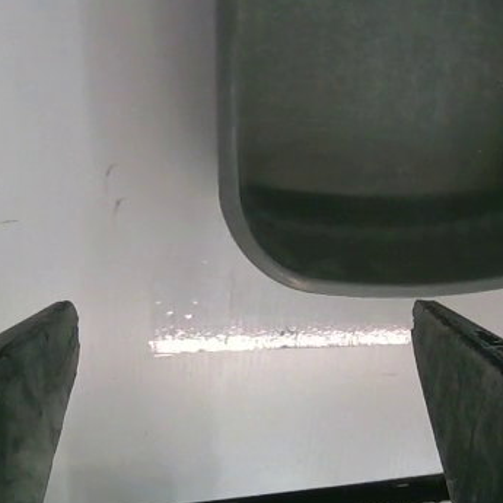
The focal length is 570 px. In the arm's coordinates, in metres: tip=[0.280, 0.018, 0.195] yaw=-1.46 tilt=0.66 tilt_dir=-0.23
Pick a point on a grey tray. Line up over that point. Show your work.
Grey tray: pixel (365, 83)
Where the gripper would land: (166, 197)
Error right in the image ≈ 0.118 m
Error up in the image ≈ 0.061 m
Image right, in the arm's axes = (cos(yaw), sin(yaw)) = (cos(-1.46), sin(-1.46)) = (0.111, -0.994)
Image up, in the arm's axes = (-sin(yaw), cos(yaw)) = (0.994, 0.111)
Move = error right · image right + error up · image up = 0.118 · (0.111, -0.994) + 0.061 · (0.994, 0.111) = (0.074, -0.111) m
Target = tip + move = (0.280, 0.018) + (0.074, -0.111) = (0.354, -0.093) m
Length of the move = √(0.074² + (-0.111)²) = 0.133 m
Lined up before the move (within 0.02 m)? 0.133 ≥ 0.02, so no
